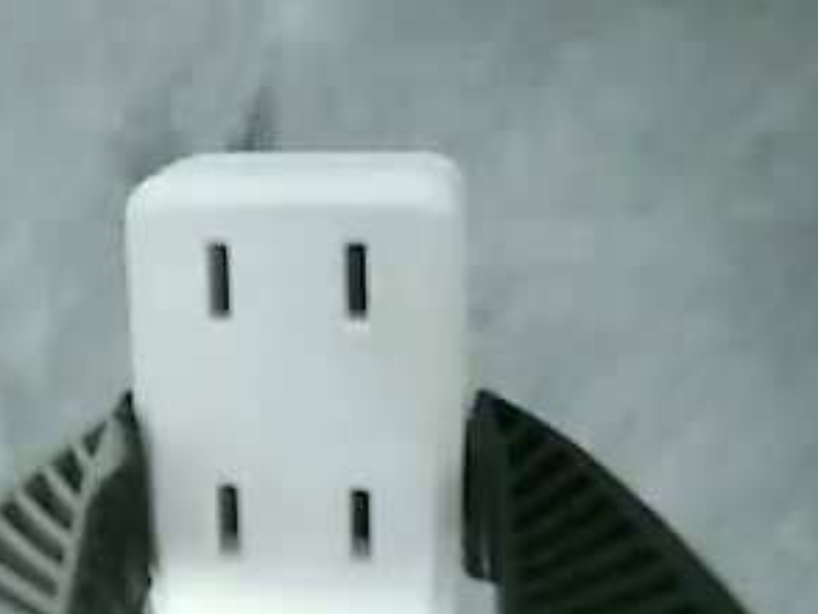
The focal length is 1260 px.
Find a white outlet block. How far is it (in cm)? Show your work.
Pixel: (294, 392)
Edge pixels: (148, 450), (460, 441)
Apparent size = √((460 − 148)² + (450 − 441)²) = 312 px
True size ≈ 3.0 cm
Distance = focal length × true size / apparent size = 1260 × 3.0 / 312 = 12.1 cm
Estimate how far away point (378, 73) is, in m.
0.259
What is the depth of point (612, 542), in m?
0.104
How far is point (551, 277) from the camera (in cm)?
25.4
